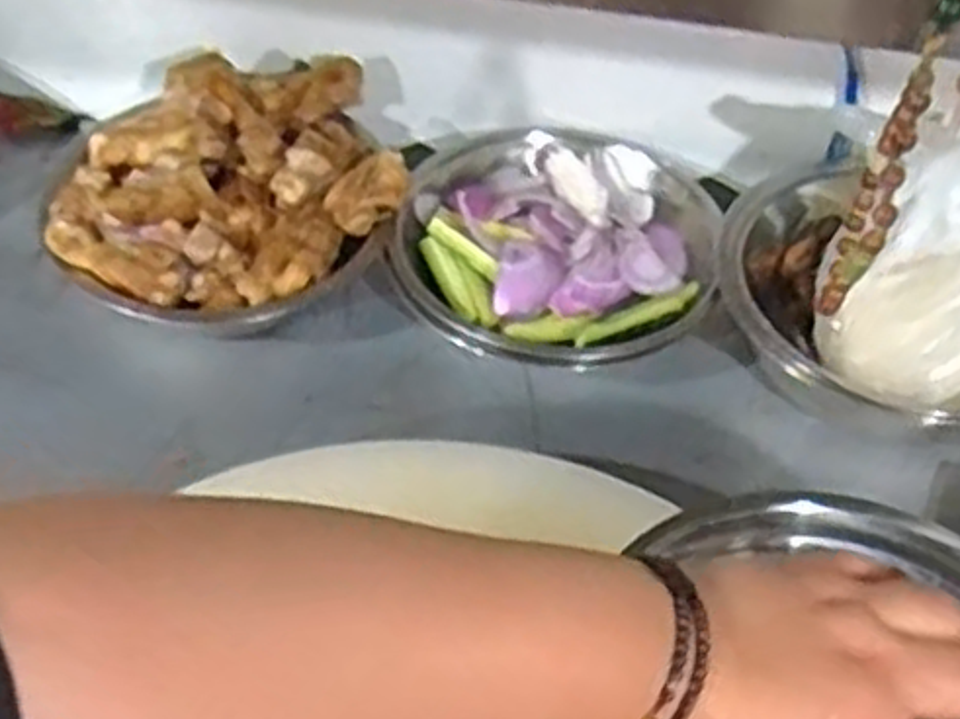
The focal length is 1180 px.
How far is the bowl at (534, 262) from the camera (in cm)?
69.4
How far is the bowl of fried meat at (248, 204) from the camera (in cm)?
69.2
